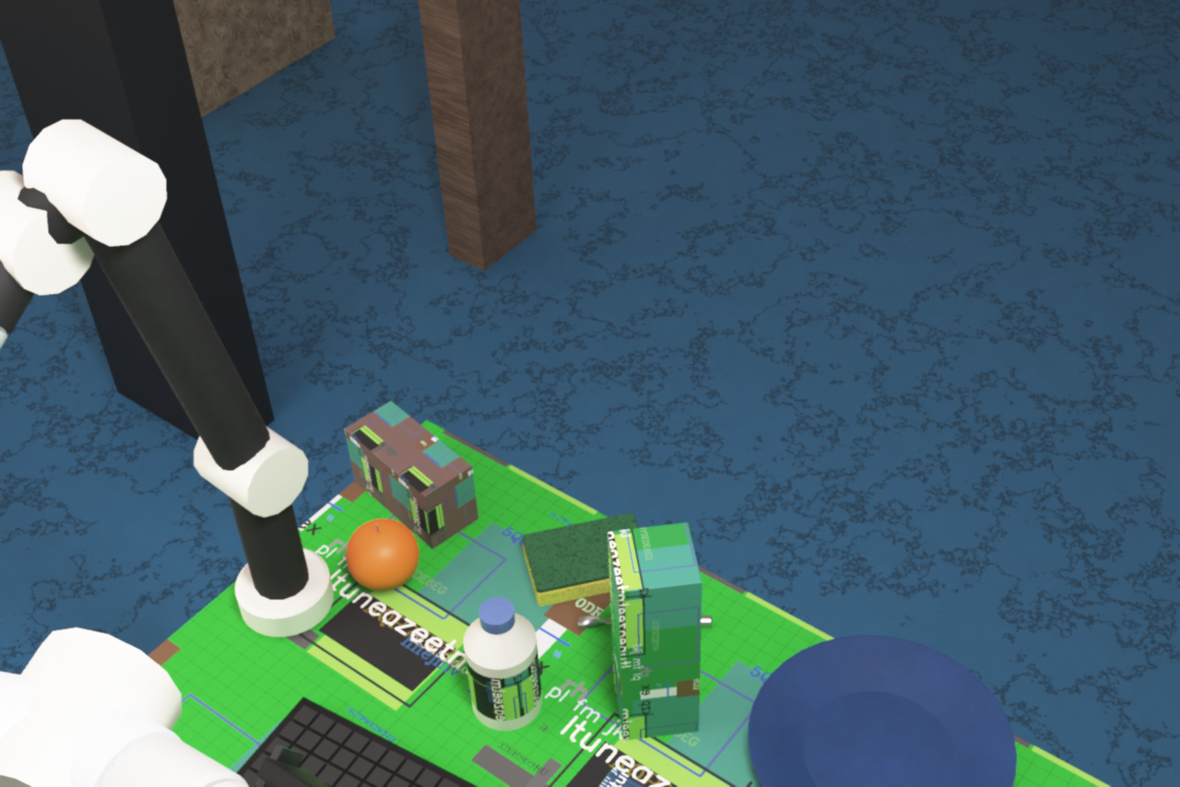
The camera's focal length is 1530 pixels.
Pixel (x=888, y=135) sits 332cm from the camera.
The bottle at pixel (x=502, y=666) lies at roughly 129cm from the camera.
In camera coordinates, the sponge at pixel (x=572, y=558) has a depth of 146cm.
